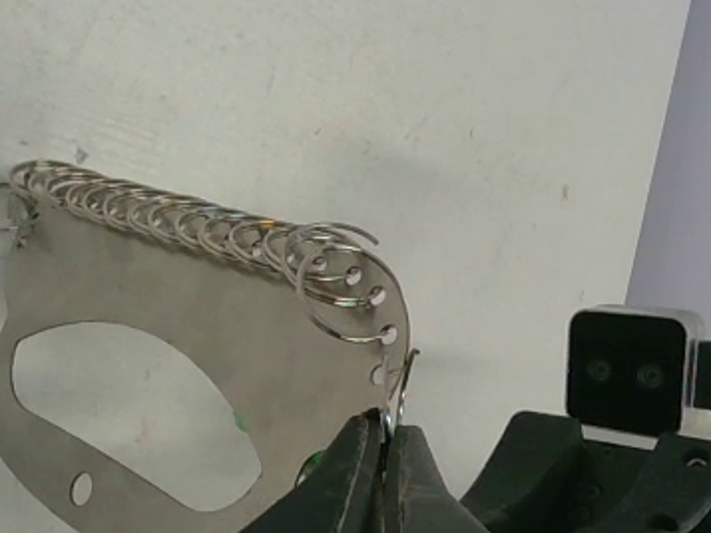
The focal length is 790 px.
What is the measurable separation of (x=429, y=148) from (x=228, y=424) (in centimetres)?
19.1

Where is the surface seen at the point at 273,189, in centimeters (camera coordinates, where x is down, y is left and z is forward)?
(-3.3, 3.5, 35.3)

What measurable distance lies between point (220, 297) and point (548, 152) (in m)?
0.42

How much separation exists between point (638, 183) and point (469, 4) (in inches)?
12.64

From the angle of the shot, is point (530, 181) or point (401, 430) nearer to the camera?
point (401, 430)

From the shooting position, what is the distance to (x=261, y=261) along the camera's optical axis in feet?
0.57

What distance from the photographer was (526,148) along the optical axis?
0.53 m

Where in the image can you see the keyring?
(178, 289)

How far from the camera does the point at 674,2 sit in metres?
0.71

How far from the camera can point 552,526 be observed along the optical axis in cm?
21.3

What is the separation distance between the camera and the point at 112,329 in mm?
297

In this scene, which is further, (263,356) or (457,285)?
(457,285)

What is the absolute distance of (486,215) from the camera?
500 mm

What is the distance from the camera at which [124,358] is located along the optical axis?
30.2 centimetres

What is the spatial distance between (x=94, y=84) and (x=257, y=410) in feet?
0.52

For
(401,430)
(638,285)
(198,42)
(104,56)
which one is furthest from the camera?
(638,285)

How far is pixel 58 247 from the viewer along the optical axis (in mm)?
234

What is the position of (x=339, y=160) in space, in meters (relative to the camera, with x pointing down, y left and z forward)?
(-0.050, 0.007, 0.383)
